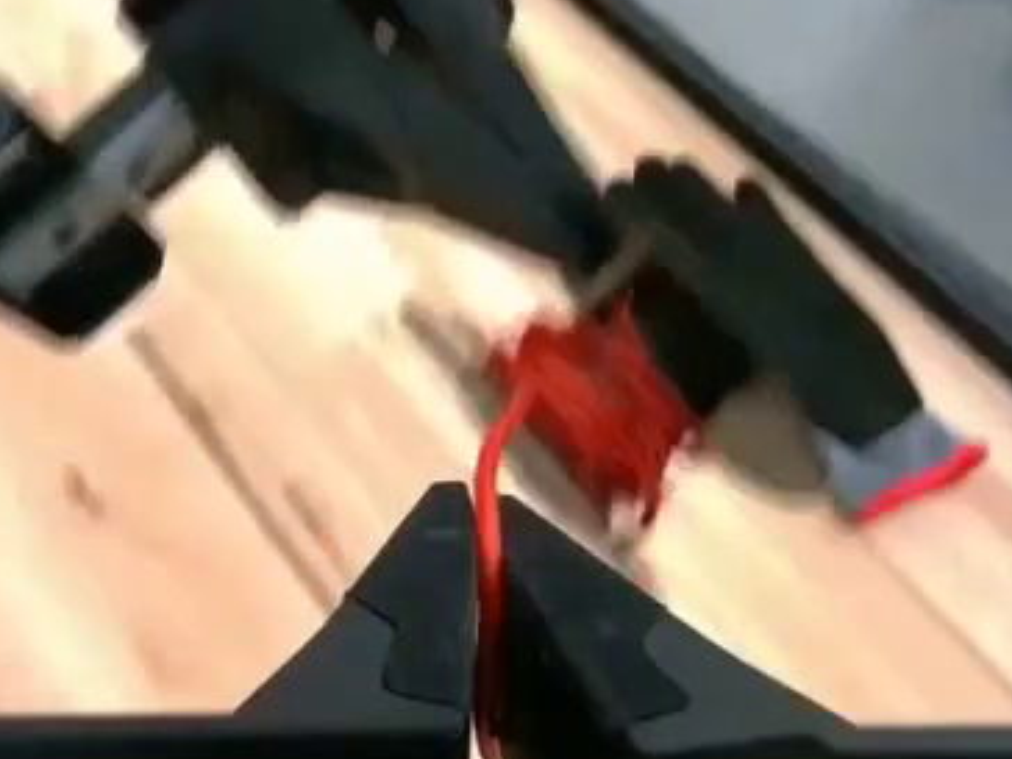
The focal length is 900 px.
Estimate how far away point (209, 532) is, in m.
0.360
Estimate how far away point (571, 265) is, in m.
0.153
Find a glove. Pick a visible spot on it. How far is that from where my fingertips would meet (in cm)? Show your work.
Where the fingertips would meet: pixel (481, 524), depth ≈ 10.9 cm
Glove: pixel (732, 251), depth ≈ 46.1 cm
Forward = object depth - fingertip depth = 46.1 - 10.9 = 35.2 cm
Right of the fingertips ≈ 16.3 cm
Down from the fingertips ≈ -8.0 cm
Distance = sqrt(forward^2 + right^2 + down^2) = sqrt(35.2^2 + 16.3^2 + (-8.0)^2) = 39.6 cm
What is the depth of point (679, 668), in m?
0.064
